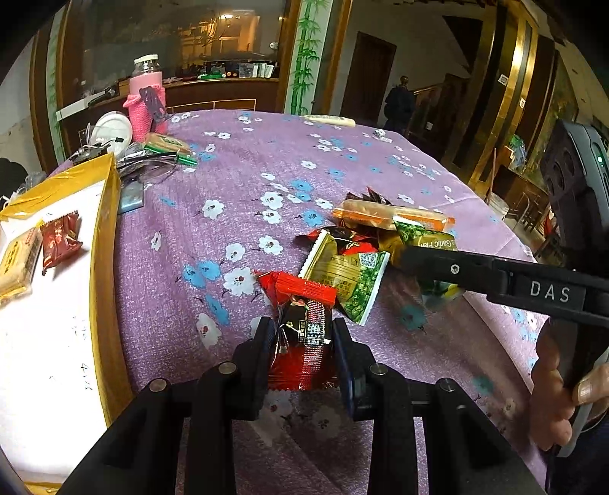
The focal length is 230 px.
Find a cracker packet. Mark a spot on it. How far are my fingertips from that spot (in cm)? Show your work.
Where the fingertips would meet: pixel (300, 323), depth ≈ 13.1 cm
Cracker packet: pixel (354, 269), depth ≈ 14.8 cm
Ahead = object depth - fingertip depth = 14.8 - 13.1 = 1.7 cm
Right of the fingertips ≈ 3.5 cm
Down from the fingertips ≈ -3.1 cm
Total distance = √(ahead² + right² + down²) = √(1.7² + 3.5² + (-3.1)²) = 5.0 cm
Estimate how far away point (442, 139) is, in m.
2.23
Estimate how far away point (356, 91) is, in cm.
350.6
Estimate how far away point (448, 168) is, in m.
1.78
